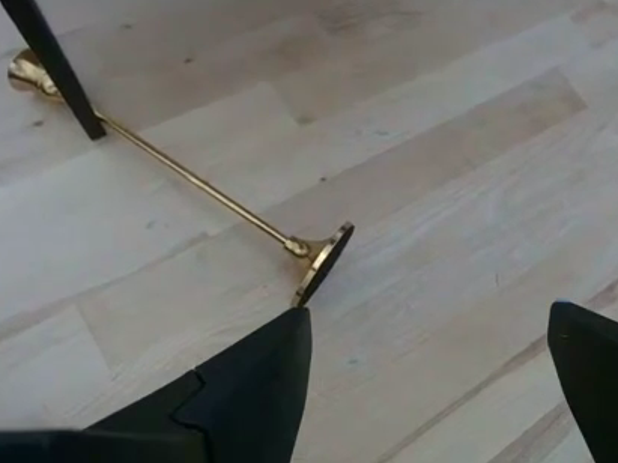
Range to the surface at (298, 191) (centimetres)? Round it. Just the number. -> 37
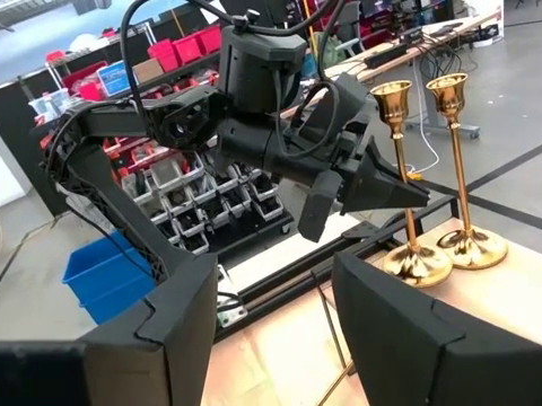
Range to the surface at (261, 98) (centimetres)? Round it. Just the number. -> 34
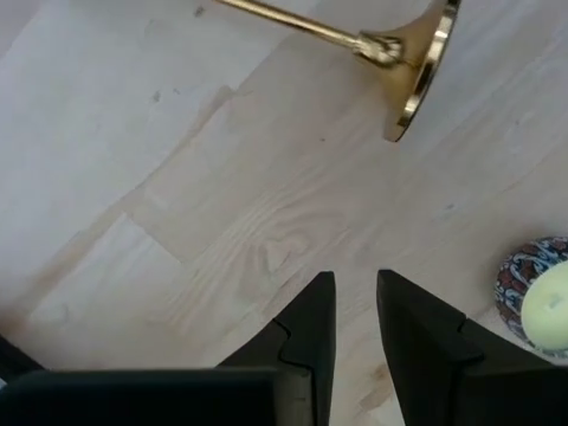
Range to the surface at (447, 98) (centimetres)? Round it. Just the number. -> 19
